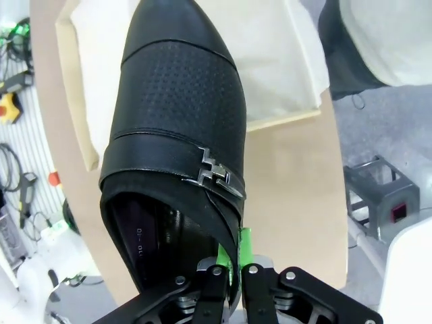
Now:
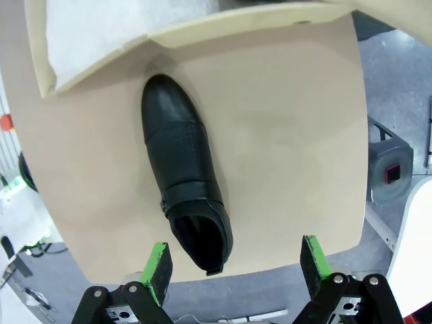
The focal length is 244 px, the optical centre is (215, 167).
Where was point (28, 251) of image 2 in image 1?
[67, 282]
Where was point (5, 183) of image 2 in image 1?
[49, 225]
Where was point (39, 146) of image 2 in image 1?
[84, 204]
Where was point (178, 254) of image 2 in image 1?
hidden
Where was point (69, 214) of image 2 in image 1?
[108, 256]
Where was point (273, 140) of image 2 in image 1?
[264, 208]
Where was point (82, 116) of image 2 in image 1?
hidden
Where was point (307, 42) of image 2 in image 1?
[289, 131]
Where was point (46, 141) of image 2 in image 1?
[91, 201]
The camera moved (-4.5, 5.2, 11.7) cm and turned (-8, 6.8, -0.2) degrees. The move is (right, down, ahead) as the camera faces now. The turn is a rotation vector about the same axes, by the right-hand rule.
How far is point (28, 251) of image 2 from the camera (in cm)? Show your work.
In image 1: (67, 282)
Lens distortion: too large to triangulate
Depth by eye ≈ 51.4 cm
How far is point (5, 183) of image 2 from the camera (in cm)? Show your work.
In image 1: (49, 225)
Lens distortion: too large to triangulate
Depth by eye ≈ 46.6 cm
